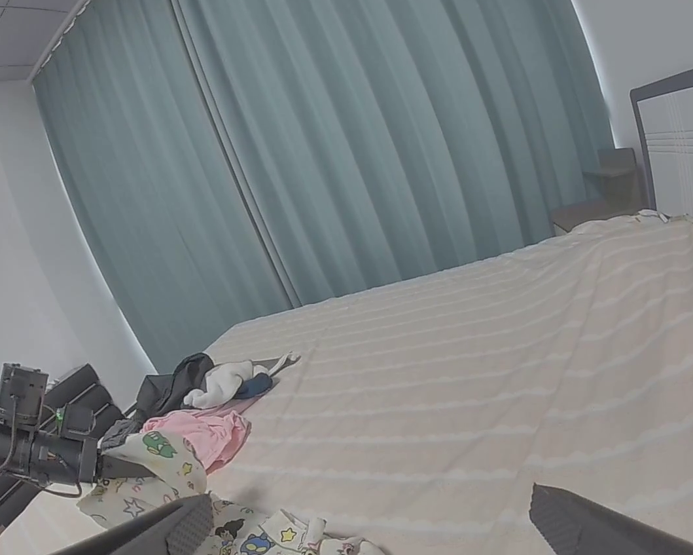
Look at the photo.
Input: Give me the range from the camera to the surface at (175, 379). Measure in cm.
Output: 78.6
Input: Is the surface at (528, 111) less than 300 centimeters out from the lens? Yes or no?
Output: Yes
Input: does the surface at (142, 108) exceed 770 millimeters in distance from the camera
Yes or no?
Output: Yes
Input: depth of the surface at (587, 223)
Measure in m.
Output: 1.065
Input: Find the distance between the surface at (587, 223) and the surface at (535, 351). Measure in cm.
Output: 80.1
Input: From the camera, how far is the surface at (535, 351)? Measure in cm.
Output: 56.1
